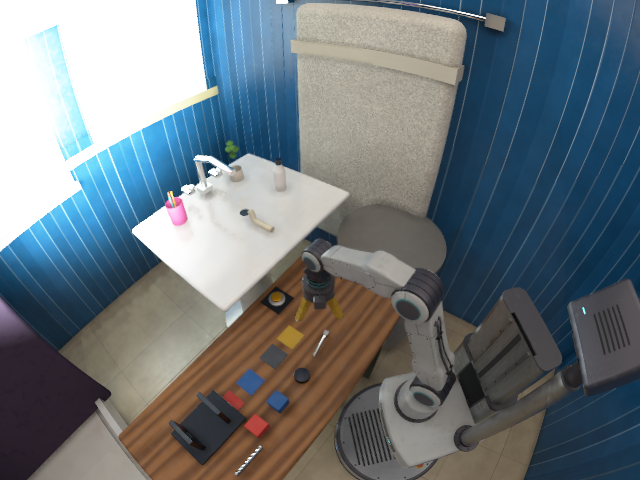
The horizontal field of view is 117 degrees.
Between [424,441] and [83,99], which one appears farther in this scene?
[83,99]

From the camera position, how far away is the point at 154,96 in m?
1.743

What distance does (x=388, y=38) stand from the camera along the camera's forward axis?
1117 mm

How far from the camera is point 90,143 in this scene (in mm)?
1511

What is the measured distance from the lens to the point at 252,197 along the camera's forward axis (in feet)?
4.880

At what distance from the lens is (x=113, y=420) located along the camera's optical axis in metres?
1.303

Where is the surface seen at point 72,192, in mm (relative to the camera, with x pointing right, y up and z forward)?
(-1523, 292, 1491)

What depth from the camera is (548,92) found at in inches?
37.87

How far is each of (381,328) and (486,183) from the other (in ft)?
2.957

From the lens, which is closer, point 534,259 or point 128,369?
point 534,259

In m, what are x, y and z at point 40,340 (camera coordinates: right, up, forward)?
(-1.287, -0.463, 0.981)

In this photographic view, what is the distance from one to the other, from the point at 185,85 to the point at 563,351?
3.247 meters

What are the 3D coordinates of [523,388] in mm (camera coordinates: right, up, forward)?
(522, -381, 622)

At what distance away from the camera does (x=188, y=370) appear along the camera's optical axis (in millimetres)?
1020

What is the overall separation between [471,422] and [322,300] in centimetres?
64.0

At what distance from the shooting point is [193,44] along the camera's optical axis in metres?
1.774

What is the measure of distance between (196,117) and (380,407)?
7.369ft

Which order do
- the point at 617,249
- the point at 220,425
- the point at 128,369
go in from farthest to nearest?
the point at 128,369, the point at 617,249, the point at 220,425

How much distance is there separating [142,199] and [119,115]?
0.672 metres

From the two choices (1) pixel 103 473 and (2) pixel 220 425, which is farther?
(1) pixel 103 473

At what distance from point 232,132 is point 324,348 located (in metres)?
1.940

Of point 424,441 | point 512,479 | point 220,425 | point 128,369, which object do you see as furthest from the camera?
point 128,369

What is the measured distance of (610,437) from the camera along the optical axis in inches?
29.35
